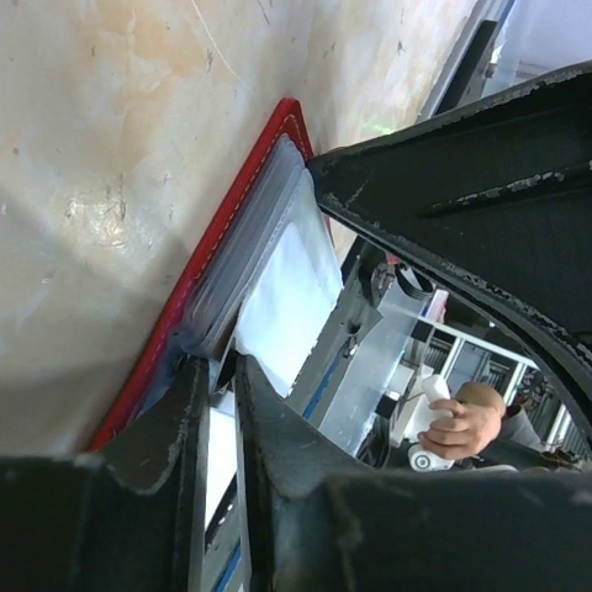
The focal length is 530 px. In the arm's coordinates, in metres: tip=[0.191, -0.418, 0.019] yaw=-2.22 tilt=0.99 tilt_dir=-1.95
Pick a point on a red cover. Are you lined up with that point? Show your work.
Red cover: pixel (222, 220)
Spot straight below the gripper: (221, 365)
Gap right in the image ≈ 0.014 m
Gap up in the image ≈ 0.036 m
Image right, in the arm's axes = (cos(yaw), sin(yaw)) = (cos(-2.22), sin(-2.22)) = (-0.605, -0.797)
Image up, in the arm's axes = (-sin(yaw), cos(yaw)) = (0.797, -0.605)
Move = gap right × image right + gap up × image up = 0.014 × (-0.605, -0.797) + 0.036 × (0.797, -0.605) = (0.020, -0.033) m
New position = tip + move = (0.191, -0.418) + (0.020, -0.033) = (0.211, -0.451) m
Distance to move = √(0.020² + (-0.033)²) = 0.039 m
Lined up (within 0.02 m)? 0.039 ≥ 0.02, so no
